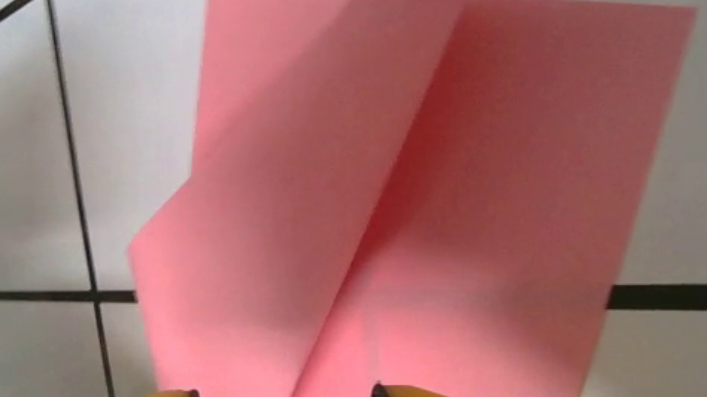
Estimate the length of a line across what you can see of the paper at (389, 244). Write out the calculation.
Physical size ~ 9.3 cm
Opposite edges: (187, 183), (602, 309)
Size in pixels = sqrt((602 - 187)**2 + (309 - 183)**2) = 434 px
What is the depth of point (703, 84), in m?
0.082
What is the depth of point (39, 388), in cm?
21.8
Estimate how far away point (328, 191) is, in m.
0.122
